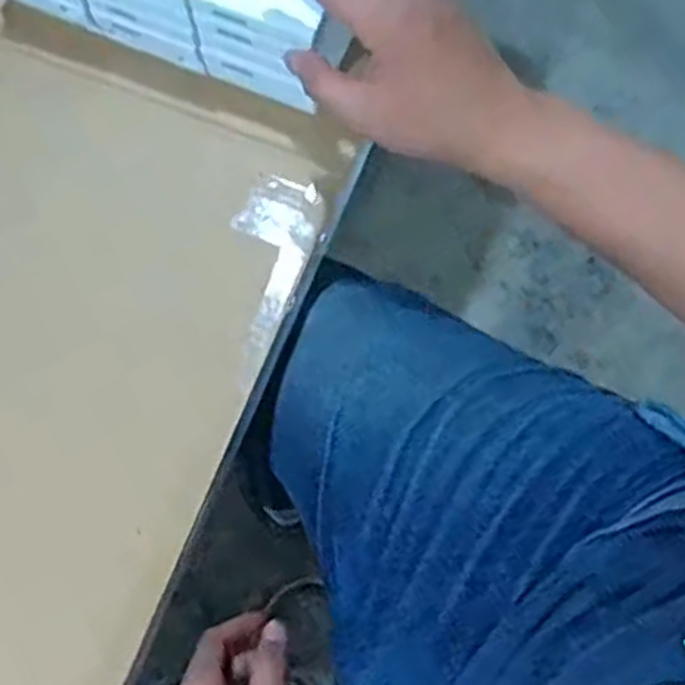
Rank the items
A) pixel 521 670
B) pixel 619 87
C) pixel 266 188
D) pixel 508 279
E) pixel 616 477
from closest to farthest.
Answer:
pixel 521 670 → pixel 616 477 → pixel 266 188 → pixel 508 279 → pixel 619 87

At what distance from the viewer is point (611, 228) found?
428mm

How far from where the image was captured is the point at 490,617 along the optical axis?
1.437 feet

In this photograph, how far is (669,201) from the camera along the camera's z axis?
0.41 m

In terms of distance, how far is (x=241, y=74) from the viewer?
56.9cm

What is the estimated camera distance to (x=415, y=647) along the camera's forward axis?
461 mm

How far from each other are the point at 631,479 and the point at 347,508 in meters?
0.17

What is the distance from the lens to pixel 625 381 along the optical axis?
4.276 ft

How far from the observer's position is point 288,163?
0.58 m

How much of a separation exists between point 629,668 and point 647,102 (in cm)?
132.6

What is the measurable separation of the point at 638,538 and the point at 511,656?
3.46 inches

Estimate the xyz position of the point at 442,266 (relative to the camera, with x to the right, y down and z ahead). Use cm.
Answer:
(15.8, -12.2, 132.9)

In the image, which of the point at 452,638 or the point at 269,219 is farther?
the point at 269,219

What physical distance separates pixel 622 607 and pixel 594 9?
133.3cm

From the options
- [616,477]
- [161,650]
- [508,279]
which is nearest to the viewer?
[616,477]

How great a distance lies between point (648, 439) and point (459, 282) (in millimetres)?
848

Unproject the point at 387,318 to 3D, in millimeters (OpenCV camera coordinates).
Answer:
(32, -18, 591)

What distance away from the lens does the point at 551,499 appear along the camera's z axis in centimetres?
46.5

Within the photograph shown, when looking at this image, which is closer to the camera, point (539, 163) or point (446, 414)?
point (539, 163)

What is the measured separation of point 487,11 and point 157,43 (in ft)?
3.50

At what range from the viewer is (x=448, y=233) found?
1315 mm

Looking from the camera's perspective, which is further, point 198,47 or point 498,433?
point 198,47

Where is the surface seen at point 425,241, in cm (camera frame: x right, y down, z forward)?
(13.2, -16.2, 132.0)
